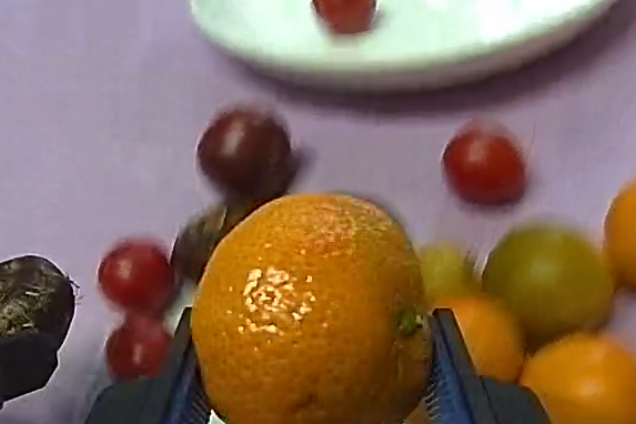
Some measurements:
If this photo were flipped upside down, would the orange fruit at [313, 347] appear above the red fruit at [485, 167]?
yes
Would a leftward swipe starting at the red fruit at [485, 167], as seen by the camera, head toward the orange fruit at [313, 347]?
yes
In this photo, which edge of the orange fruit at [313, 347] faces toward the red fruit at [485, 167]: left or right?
right
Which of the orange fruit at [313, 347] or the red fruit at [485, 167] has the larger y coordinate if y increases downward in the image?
the orange fruit
